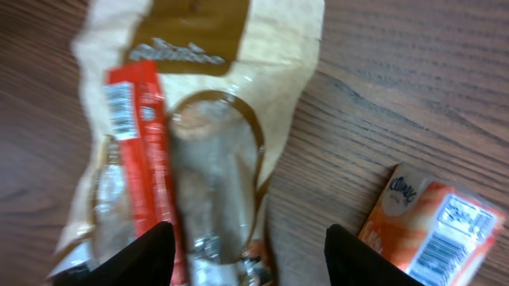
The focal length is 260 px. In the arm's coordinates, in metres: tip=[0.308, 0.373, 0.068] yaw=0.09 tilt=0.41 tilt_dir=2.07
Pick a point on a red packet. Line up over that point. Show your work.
Red packet: at (135, 95)
Spot straight below the gripper: (271, 190)
Error right in the picture ≈ -0.073 m
Error up in the picture ≈ 0.057 m
Picture right, in the arm's axes = (cos(yaw), sin(yaw)) = (cos(0.09), sin(0.09)) = (0.996, 0.090)
Picture up, in the arm's axes = (-sin(yaw), cos(yaw)) = (-0.090, 0.996)
Move = error right × picture right + error up × picture up = -0.073 × (0.996, 0.090) + 0.057 × (-0.090, 0.996) = (-0.078, 0.050) m
New position = tip + move = (0.308, 0.373) + (-0.078, 0.050) = (0.230, 0.423) m
Distance to move = √((-0.078)² + 0.050²) = 0.093 m
Lined up to begin with (within 0.02 m)? 0.093 ≥ 0.02, so no
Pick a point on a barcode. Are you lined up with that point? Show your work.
Barcode: at (119, 90)
Spot straight below the gripper: (271, 190)
Error right in the picture ≈ -0.083 m
Error up in the picture ≈ 0.060 m
Picture right, in the arm's axes = (cos(yaw), sin(yaw)) = (cos(0.09), sin(0.09)) = (0.996, 0.090)
Picture up, in the arm's axes = (-sin(yaw), cos(yaw)) = (-0.090, 0.996)
Move = error right × picture right + error up × picture up = -0.083 × (0.996, 0.090) + 0.060 × (-0.090, 0.996) = (-0.088, 0.052) m
New position = tip + move = (0.308, 0.373) + (-0.088, 0.052) = (0.220, 0.425) m
Distance to move = √((-0.088)² + 0.052²) = 0.102 m
Lined up (within 0.02 m)? 0.102 ≥ 0.02, so no
